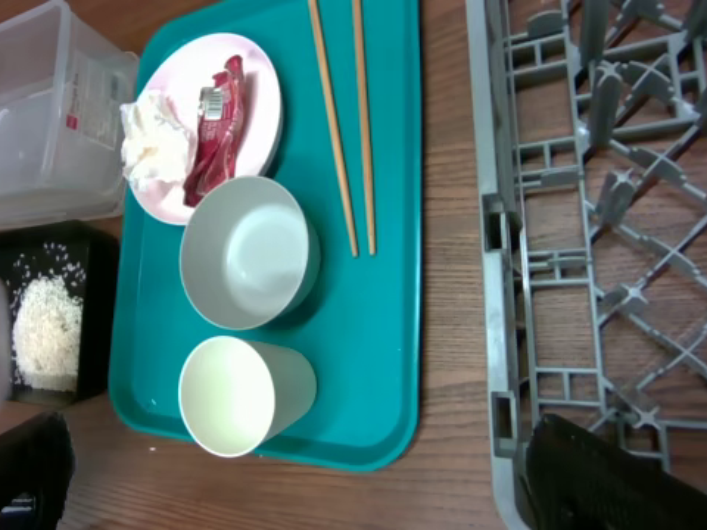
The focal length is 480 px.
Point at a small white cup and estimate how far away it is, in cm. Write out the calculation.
Location: (248, 384)
Edge pixels: (185, 424), (293, 352)
Apparent size = √((293 - 185)² + (424 - 352)²) = 130 px
Real size ≈ 8.8 cm
Depth = focal length · real size / apparent size = 480 · 8.8 / 130 = 32.5 cm
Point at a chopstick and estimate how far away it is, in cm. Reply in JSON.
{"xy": [326, 89], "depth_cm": 40.0}
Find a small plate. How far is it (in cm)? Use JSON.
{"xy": [181, 75], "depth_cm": 47.5}
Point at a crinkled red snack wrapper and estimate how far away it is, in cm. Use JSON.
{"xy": [218, 131], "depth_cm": 44.0}
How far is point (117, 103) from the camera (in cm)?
48.8
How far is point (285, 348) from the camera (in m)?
0.37
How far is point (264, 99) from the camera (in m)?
0.43
